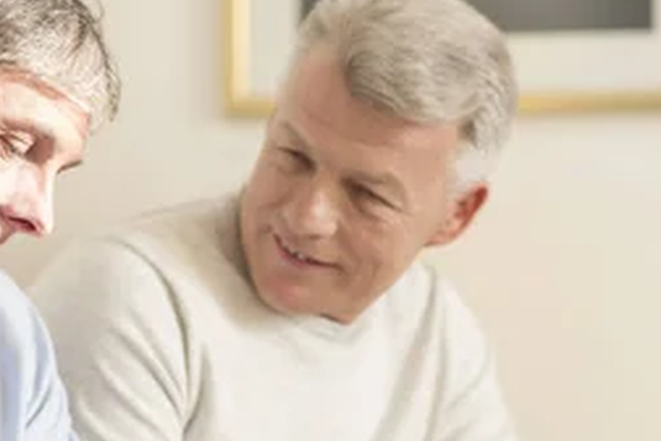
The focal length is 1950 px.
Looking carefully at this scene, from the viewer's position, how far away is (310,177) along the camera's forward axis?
82.1 inches

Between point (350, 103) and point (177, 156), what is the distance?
2.39 feet

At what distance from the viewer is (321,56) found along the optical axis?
2.10m

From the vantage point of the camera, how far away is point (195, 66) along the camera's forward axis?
9.10 feet

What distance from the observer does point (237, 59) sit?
274cm

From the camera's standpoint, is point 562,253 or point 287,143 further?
point 562,253

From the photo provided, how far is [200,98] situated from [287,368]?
2.39 feet

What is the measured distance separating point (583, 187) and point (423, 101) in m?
0.63

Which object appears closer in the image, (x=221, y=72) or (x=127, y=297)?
(x=127, y=297)

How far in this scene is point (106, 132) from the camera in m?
2.76

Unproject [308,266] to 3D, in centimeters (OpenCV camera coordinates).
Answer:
(-2, 5, 209)

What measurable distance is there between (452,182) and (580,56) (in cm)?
58

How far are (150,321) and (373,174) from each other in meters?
0.29

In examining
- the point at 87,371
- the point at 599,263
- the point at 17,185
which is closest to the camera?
the point at 17,185

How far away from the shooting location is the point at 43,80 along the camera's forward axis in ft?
4.80

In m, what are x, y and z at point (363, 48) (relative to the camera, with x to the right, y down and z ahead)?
(0.03, -0.18, 2.07)

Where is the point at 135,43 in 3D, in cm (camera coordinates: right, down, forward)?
(-28, -25, 280)

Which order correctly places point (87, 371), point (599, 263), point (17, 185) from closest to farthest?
1. point (17, 185)
2. point (87, 371)
3. point (599, 263)

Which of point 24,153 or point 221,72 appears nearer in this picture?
point 24,153

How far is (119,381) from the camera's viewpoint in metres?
1.96

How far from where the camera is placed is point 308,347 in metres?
2.14

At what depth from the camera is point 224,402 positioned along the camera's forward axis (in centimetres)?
206

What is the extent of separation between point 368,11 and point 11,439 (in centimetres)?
71
